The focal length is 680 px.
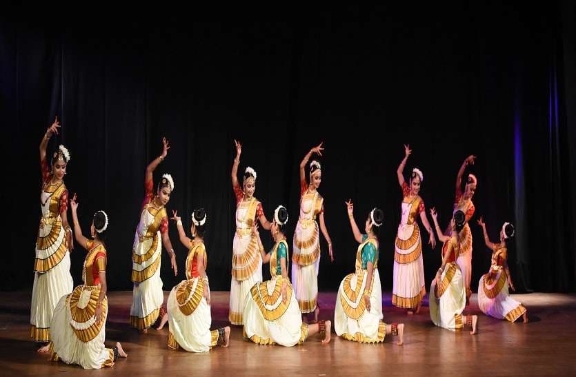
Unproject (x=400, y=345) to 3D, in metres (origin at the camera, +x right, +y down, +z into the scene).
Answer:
(0.89, 1.25, 5.40)

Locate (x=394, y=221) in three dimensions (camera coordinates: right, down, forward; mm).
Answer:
(1372, 425, 8711)

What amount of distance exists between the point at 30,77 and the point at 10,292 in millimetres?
2647

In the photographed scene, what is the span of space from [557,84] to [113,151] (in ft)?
18.8

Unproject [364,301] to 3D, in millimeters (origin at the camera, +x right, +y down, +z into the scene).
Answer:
(616, 910, 5461)

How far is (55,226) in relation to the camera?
5.54 meters

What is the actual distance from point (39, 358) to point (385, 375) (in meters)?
2.51

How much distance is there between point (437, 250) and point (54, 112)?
5.12 meters

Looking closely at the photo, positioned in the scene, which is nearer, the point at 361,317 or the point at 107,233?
the point at 361,317

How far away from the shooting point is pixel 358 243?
888cm

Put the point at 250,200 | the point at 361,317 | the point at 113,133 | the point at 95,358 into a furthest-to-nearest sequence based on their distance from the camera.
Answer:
the point at 113,133, the point at 250,200, the point at 361,317, the point at 95,358

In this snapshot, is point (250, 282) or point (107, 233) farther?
point (107, 233)

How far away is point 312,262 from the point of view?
6.76 meters

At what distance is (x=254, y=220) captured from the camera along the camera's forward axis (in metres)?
6.49

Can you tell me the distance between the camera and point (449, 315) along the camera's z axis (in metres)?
6.09

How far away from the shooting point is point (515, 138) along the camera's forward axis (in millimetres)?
8805

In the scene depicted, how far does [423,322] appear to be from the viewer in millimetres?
6512

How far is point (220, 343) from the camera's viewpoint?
17.6 feet

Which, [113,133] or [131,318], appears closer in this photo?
[131,318]

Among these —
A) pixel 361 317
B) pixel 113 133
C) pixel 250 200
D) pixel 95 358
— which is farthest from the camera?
pixel 113 133

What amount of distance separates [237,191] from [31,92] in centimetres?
333

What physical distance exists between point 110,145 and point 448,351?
5.07 m

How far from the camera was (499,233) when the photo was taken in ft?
28.4
